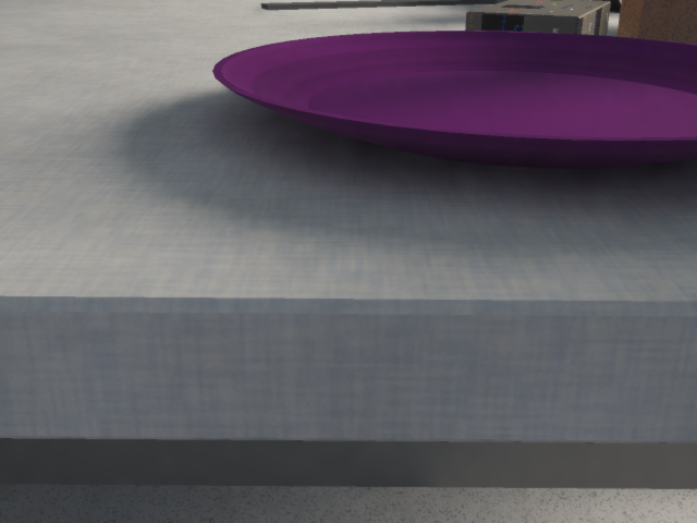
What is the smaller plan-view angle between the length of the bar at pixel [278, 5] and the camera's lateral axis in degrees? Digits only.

22

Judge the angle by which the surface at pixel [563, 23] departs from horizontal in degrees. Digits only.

88

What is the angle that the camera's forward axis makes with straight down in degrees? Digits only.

67

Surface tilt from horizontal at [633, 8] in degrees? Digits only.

90

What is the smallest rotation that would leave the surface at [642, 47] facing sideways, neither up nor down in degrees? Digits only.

59

